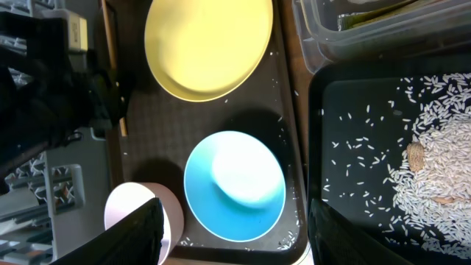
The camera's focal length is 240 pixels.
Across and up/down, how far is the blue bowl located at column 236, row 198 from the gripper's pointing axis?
right by 0.3 centimeters, down by 12.9 centimeters
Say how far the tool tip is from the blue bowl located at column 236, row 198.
21.0 centimeters
